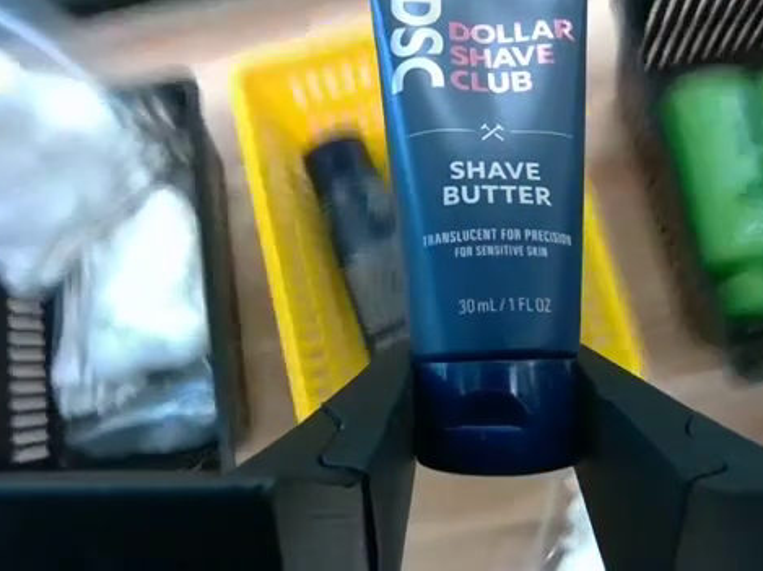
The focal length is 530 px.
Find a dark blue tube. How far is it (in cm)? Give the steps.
Location: (480, 44)
Endpoints: (401, 230), (581, 230)
Apparent size = 581 − 401 = 180 px
Physical size ≈ 3.2 cm
Distance = focal length × physical size ÷ apparent size = 530 × 3.2 ÷ 180 = 9.4 cm
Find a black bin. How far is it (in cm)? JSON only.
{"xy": [698, 26], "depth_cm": 22.3}
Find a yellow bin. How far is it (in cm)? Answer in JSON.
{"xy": [308, 96], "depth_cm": 21.2}
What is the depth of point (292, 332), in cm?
17.9
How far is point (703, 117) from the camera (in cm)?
21.9
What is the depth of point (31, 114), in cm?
17.5
